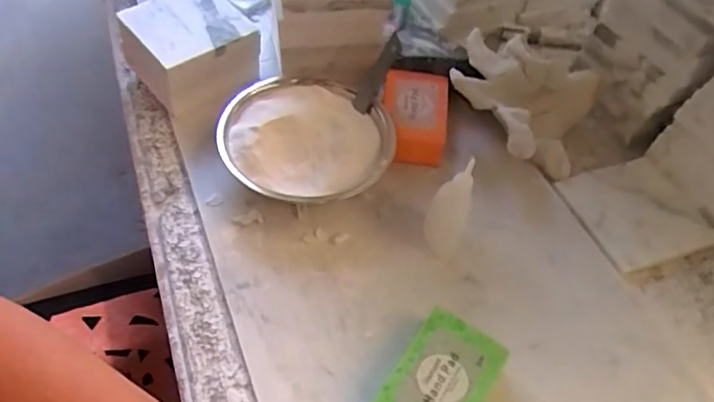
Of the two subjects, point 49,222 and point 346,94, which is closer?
point 346,94

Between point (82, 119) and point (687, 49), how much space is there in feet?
5.373

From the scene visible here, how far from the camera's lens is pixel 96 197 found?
1.698 m

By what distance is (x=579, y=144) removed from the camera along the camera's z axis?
573 millimetres

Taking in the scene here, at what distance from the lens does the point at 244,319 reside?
0.424 m

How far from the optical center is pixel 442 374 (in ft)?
1.240

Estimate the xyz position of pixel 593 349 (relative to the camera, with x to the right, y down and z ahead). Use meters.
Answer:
(0.175, 0.111, 0.431)

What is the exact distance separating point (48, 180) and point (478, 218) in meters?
1.589

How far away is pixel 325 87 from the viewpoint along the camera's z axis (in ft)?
1.768

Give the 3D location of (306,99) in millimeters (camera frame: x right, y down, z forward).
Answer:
(-47, -94, 527)

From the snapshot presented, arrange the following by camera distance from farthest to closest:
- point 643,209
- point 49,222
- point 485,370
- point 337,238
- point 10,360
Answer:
point 49,222
point 643,209
point 337,238
point 485,370
point 10,360

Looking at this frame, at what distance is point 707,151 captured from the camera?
50.8 cm

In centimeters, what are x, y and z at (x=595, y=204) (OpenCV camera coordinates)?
(20.7, 0.4, 51.4)

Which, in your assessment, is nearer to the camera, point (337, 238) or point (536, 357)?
point (536, 357)

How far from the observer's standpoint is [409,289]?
0.446 meters

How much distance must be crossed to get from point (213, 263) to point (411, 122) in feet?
0.718

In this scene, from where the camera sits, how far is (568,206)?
0.510m

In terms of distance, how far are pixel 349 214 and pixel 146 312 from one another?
23.5 centimetres

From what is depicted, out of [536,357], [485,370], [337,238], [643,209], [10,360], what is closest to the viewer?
[10,360]

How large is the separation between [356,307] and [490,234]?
13.7 centimetres

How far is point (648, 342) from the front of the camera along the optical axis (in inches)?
17.37

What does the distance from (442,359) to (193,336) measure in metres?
0.186

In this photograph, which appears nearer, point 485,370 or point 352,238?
point 485,370
